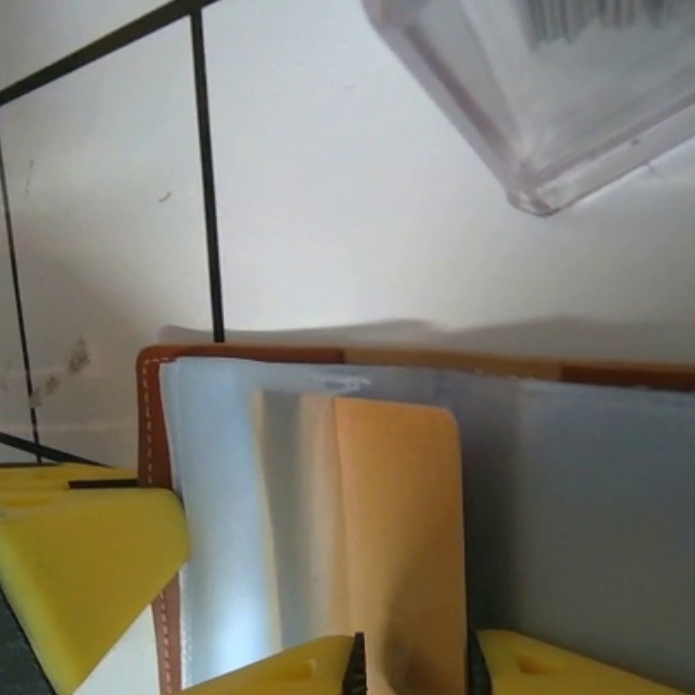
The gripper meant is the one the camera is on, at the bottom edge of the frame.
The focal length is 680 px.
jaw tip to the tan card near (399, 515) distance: 2.1 cm
